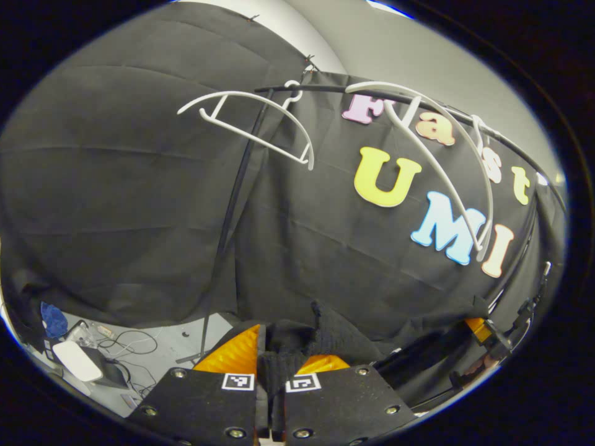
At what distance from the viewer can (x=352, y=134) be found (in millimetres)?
939

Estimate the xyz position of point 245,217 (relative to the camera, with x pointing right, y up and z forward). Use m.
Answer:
(-0.301, 0.039, 1.113)

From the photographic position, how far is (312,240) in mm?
949

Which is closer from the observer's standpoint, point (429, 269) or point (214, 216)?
point (429, 269)

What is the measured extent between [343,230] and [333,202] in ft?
0.508

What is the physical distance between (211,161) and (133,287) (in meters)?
0.835

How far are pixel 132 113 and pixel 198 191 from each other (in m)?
0.518

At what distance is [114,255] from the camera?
58.2 centimetres

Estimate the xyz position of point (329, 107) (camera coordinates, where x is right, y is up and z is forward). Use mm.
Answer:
(216, 769, 979)

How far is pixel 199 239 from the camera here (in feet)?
3.137

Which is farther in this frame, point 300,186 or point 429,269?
point 300,186

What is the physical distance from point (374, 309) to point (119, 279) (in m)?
1.219

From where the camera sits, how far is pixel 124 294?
664 mm

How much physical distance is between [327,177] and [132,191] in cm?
87.5

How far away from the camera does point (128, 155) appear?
487 millimetres

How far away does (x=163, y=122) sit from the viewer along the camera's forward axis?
1.766 feet

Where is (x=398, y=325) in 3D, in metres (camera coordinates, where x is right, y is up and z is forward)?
(0.476, -0.510, 0.695)

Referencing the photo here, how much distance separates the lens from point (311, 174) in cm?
96.6

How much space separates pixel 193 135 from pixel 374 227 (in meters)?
0.909

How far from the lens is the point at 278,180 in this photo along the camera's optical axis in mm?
1028
